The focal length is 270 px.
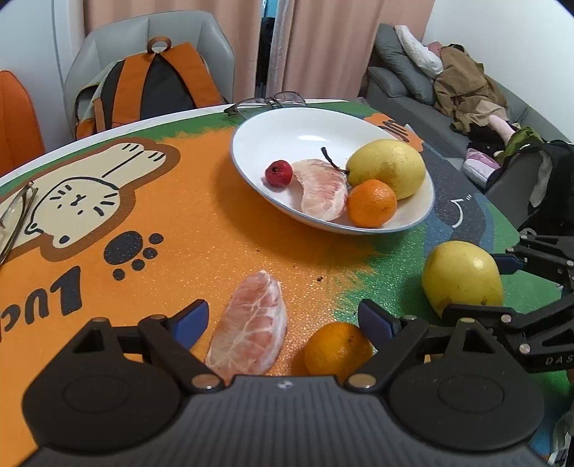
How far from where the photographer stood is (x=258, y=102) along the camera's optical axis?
13.90 inches

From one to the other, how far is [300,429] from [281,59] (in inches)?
65.75

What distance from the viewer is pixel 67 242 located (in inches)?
7.20

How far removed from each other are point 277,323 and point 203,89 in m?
0.567

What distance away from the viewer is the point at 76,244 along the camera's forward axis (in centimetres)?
18.3

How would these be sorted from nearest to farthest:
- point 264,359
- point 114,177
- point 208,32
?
point 264,359 < point 114,177 < point 208,32

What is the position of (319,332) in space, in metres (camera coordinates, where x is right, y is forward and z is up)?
(0.019, 0.141, -0.051)

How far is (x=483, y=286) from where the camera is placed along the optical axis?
0.143 m

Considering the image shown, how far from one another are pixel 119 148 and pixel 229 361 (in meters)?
0.294

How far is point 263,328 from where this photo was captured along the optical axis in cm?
14.3

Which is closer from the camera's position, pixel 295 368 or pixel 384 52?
pixel 295 368

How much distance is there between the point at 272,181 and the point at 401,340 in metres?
0.184

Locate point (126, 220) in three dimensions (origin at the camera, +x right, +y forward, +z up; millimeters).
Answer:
(-140, 209, 17)

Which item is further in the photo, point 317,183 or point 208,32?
point 208,32

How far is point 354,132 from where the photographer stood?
305mm

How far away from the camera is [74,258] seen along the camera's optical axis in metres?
0.175

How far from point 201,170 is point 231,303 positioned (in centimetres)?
15.7

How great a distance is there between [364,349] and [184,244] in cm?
15.2

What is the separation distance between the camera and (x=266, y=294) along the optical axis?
159mm

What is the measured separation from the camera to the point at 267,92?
4.941 feet

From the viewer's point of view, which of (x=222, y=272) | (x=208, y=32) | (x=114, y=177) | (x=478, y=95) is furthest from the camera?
(x=478, y=95)

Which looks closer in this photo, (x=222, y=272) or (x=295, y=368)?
(x=295, y=368)

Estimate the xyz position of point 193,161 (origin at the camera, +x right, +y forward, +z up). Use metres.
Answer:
(-0.099, 0.271, 0.085)
